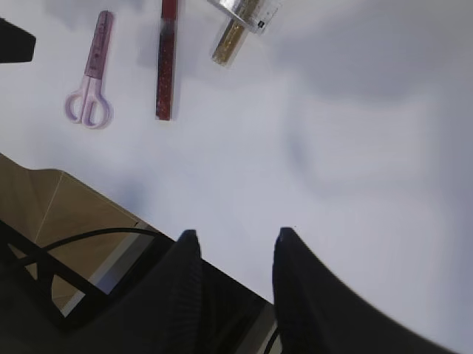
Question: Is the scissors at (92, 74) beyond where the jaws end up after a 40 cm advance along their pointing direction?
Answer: nope

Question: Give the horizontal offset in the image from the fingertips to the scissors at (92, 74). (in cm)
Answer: left: 14.4 cm

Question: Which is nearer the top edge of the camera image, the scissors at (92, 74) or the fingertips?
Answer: the scissors at (92, 74)

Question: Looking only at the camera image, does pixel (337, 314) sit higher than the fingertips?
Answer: nope

